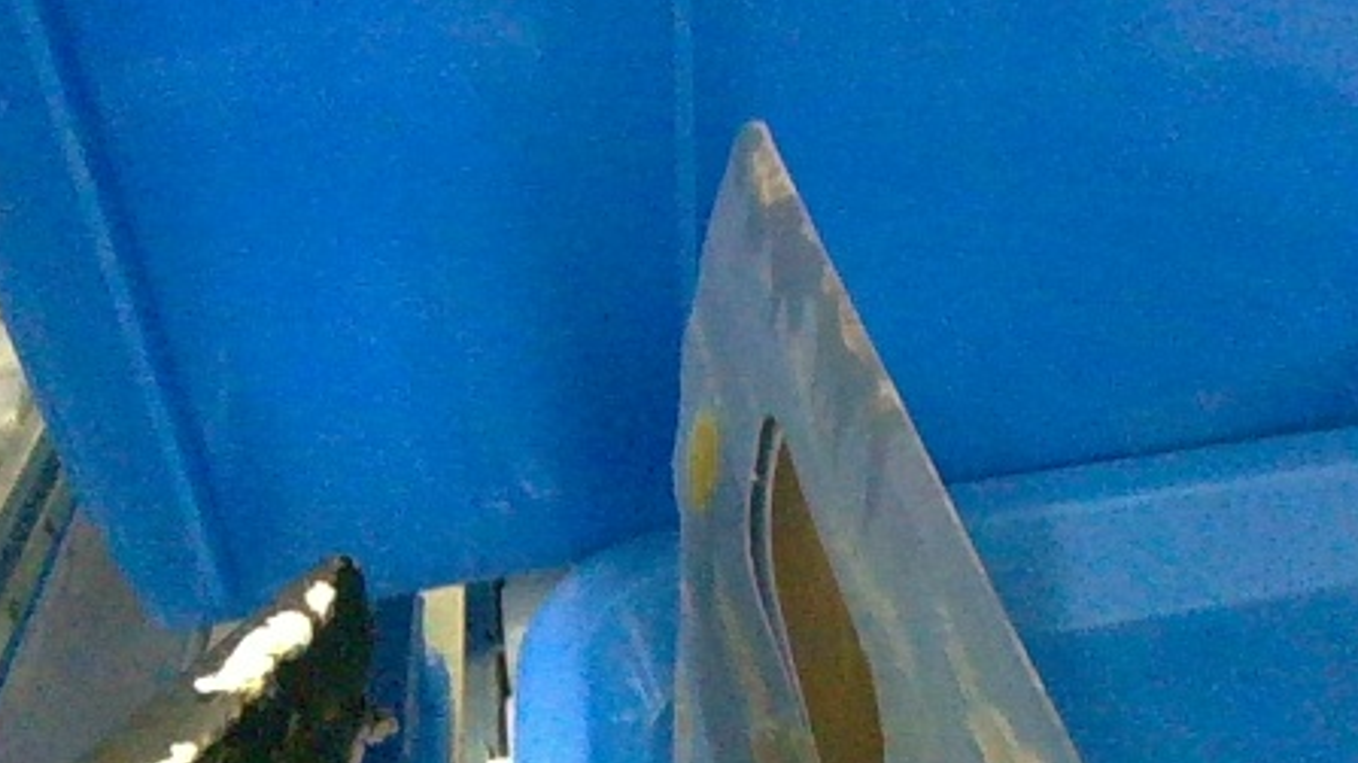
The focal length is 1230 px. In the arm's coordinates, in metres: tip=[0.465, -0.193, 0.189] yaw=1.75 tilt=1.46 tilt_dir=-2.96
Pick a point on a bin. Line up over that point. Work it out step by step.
Bin: pixel (694, 77)
Going straight down, the gripper lands at: (887, 593)
Error right in the image ≈ -0.023 m
Error up in the image ≈ 0.130 m
Image right, in the arm's axes = (cos(yaw), sin(yaw)) = (cos(1.75), sin(1.75)) = (-0.178, 0.984)
Image up, in the arm's axes = (-sin(yaw), cos(yaw)) = (-0.984, -0.178)
Move = error right × image right + error up × image up = -0.023 × (-0.178, 0.984) + 0.130 × (-0.984, -0.178) = (-0.124, -0.046) m
Target = tip + move = (0.465, -0.193) + (-0.124, -0.046) = (0.341, -0.239) m
Length of the move = √((-0.124)² + (-0.046)²) = 0.132 m
Lined up before moving (within 0.02 m)? 0.132 ≥ 0.02, so no
